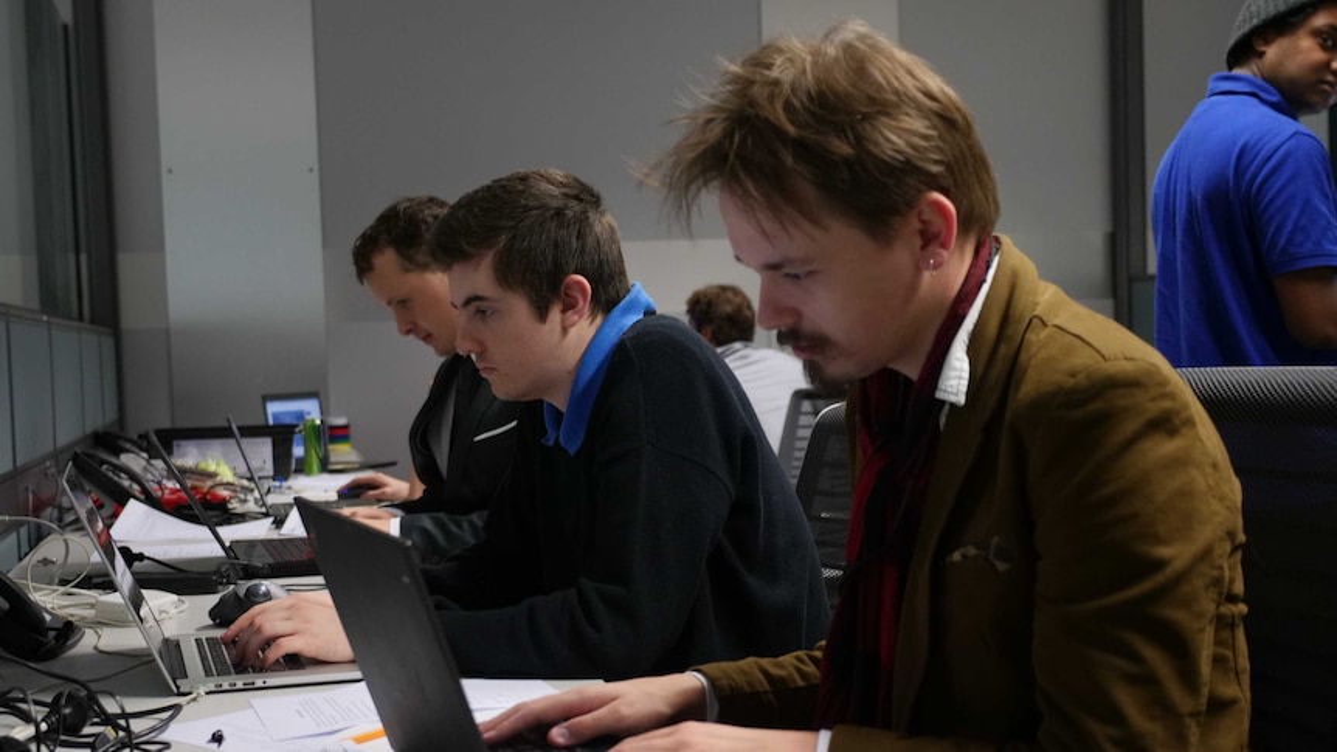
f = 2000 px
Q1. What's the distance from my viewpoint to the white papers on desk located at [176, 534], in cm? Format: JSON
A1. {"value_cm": 266}

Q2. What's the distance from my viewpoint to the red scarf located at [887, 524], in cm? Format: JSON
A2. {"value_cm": 144}

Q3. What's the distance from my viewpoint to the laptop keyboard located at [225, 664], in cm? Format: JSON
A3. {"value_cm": 182}

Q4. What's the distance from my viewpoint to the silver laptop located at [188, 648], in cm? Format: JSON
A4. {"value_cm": 188}

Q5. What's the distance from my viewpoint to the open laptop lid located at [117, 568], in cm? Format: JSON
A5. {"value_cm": 189}

